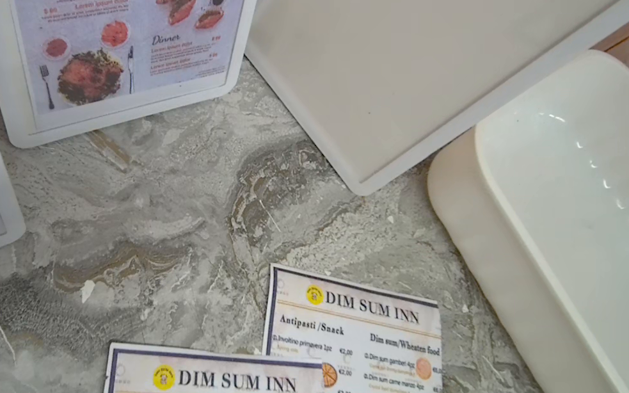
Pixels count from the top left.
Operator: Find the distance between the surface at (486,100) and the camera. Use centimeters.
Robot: 28.8 cm
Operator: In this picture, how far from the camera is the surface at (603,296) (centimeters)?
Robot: 45.1 cm
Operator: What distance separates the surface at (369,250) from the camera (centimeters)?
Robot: 34.7 cm
